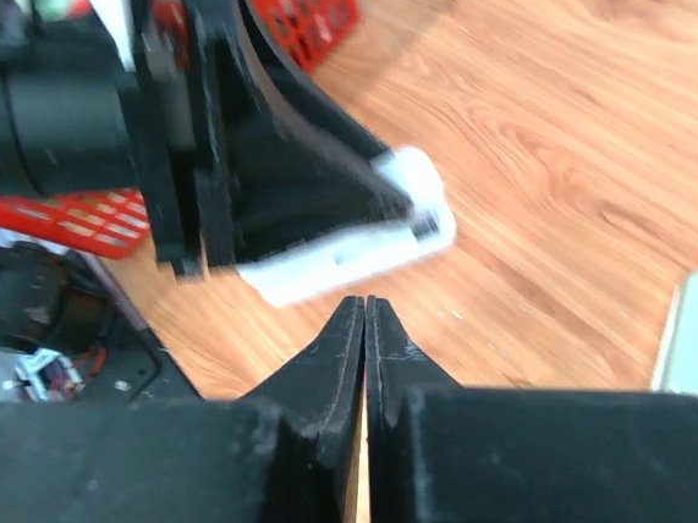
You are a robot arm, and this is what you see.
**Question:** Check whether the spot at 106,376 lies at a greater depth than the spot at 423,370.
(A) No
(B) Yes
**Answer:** (B) Yes

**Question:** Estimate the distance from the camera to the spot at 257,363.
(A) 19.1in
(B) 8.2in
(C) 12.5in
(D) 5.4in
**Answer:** (A) 19.1in

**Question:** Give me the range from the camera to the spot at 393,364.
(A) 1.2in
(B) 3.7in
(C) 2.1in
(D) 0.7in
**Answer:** (B) 3.7in

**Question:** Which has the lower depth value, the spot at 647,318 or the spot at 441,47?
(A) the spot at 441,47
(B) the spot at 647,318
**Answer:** (B) the spot at 647,318

